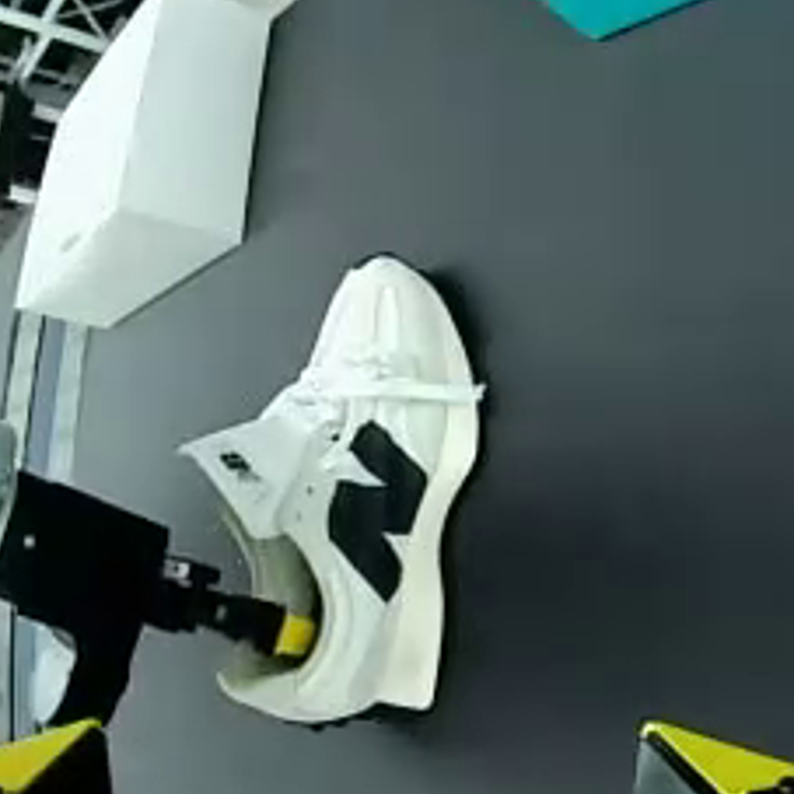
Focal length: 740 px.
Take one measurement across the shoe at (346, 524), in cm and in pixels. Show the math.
Actual size ~ 23.1 cm
Edge pixels: (319, 335), (373, 709)
Size in pixels = sqrt((373 - 319)**2 + (709 - 335)**2) = 378 px
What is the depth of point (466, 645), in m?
0.42
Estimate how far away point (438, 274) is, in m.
0.48
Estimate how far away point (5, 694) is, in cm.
129.9
